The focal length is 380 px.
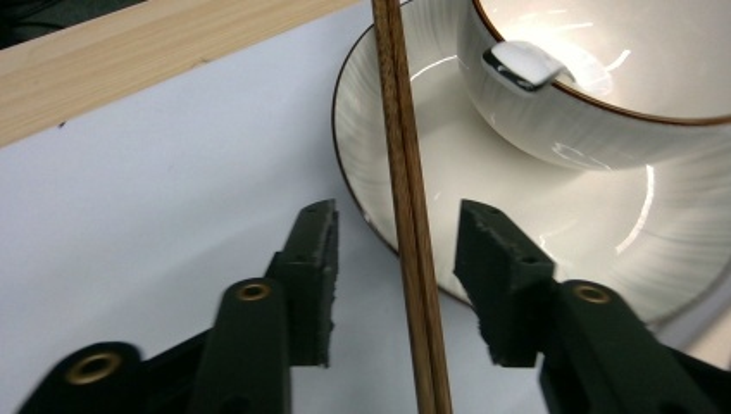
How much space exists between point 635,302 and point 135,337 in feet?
0.648

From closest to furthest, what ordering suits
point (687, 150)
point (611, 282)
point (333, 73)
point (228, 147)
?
point (687, 150) → point (611, 282) → point (228, 147) → point (333, 73)

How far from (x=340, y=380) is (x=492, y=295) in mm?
90

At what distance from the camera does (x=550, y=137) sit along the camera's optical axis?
135mm

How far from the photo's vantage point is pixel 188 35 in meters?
0.223

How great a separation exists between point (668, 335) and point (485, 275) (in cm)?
12.7

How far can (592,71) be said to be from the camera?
17.2 cm

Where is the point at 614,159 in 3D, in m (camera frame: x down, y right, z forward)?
(-0.017, 0.091, 0.136)

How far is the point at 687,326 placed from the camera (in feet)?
0.521

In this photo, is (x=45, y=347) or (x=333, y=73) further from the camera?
(x=333, y=73)

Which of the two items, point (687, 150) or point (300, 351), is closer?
point (300, 351)

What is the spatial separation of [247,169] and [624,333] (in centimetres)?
16.3

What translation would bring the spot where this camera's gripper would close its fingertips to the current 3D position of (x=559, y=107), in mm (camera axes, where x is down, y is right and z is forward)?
(-39, 52, 6)

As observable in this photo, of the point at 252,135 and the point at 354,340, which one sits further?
the point at 252,135

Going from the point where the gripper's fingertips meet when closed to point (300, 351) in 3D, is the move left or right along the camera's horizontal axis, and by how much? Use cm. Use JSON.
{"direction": "left", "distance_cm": 2.3}

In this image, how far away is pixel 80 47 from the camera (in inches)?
8.72

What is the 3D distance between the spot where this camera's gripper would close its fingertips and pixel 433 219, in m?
0.059

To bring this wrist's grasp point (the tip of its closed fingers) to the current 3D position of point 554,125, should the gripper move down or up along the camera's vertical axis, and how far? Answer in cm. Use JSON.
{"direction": "up", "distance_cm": 3.5}

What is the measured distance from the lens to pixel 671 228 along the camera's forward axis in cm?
16.2

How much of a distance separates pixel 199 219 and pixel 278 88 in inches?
3.23

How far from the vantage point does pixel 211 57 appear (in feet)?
0.702

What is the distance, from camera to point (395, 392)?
0.148 m

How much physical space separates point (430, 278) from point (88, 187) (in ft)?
0.559

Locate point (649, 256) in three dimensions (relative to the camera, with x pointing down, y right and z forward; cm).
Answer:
(2.1, 12.1, 15.8)

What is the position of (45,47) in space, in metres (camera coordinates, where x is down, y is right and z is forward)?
(-0.095, -0.190, 0.221)

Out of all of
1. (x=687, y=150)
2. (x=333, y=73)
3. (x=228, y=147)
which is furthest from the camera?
(x=333, y=73)

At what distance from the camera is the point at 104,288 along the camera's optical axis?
15.8 centimetres
